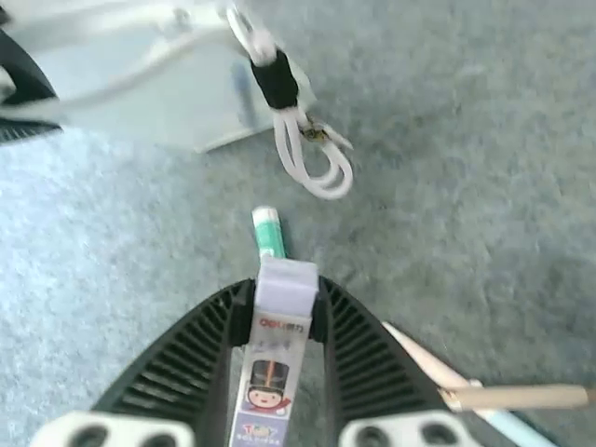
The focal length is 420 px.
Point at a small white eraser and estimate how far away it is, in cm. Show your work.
Location: (275, 345)
Edge pixels: (244, 349), (302, 359)
Size in the image = √((302 - 244)² + (359 - 349)²) = 59 px
Actual size ≈ 1.8 cm
Distance = focal length · actual size / size in the image = 420 · 1.8 / 59 = 12.8 cm
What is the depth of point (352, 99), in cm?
36.3
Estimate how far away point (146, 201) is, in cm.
38.7
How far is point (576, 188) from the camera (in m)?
0.280
